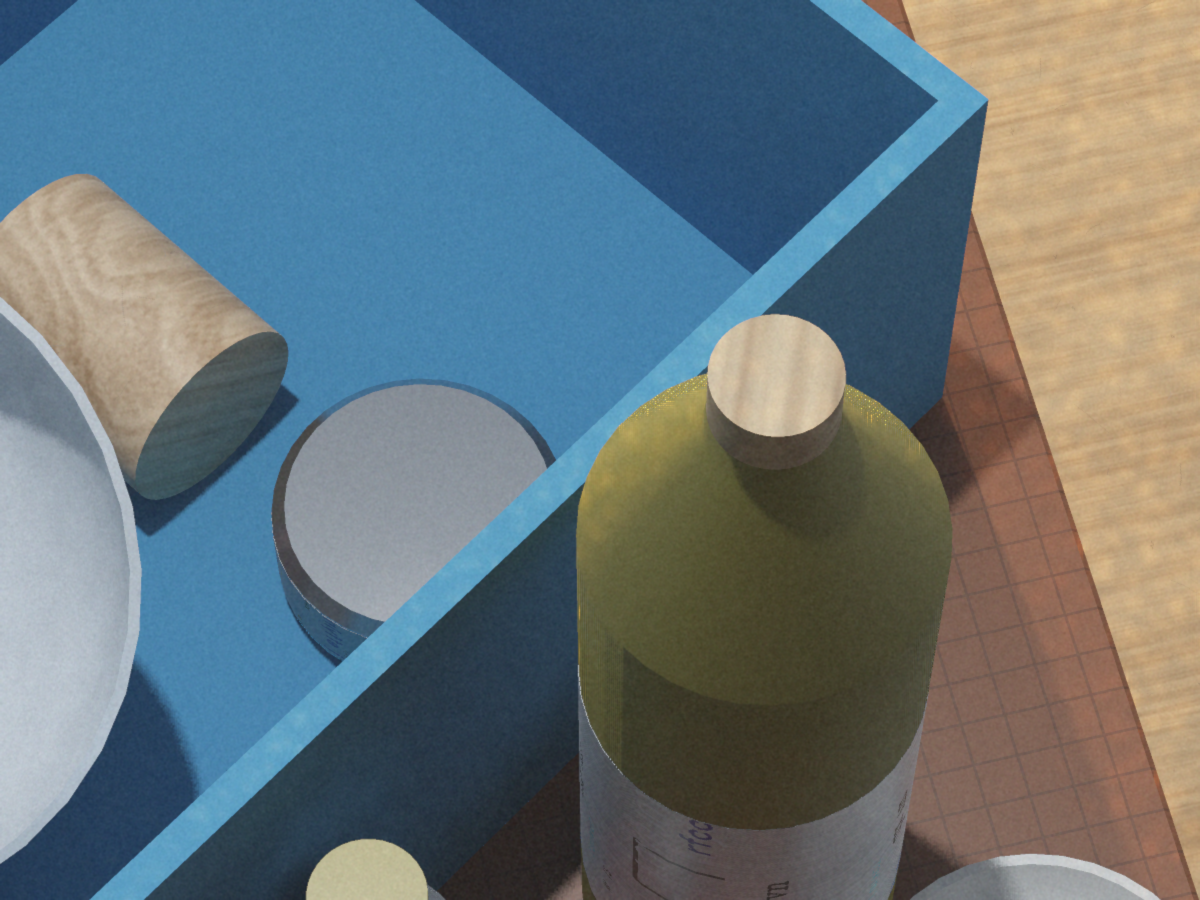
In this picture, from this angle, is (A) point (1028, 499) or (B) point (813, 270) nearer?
(B) point (813, 270)

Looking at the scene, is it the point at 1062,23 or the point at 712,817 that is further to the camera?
the point at 1062,23

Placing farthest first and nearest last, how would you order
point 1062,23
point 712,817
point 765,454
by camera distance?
point 1062,23 > point 712,817 > point 765,454

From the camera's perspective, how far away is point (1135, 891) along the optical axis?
114.7 centimetres

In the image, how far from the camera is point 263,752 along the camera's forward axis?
3.318 ft

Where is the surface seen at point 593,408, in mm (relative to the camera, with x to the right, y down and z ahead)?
(-2, -12, 1242)

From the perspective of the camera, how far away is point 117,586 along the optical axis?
1.085 m

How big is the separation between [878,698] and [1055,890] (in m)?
0.208

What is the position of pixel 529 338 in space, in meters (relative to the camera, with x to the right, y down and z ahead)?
(-0.021, -0.034, 1.253)

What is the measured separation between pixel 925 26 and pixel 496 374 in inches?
39.54

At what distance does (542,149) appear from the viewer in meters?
1.283

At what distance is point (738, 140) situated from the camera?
1.203 meters

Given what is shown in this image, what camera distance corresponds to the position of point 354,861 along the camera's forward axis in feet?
3.369

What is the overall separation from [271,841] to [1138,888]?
257 millimetres

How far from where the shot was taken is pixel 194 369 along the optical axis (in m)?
1.178

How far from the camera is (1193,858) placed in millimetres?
1995

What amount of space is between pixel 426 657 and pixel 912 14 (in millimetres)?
1226
